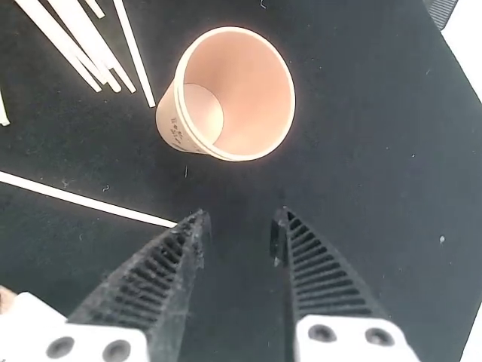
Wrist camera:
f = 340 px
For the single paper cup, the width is 7.8 cm.
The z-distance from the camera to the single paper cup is 26.6 cm.
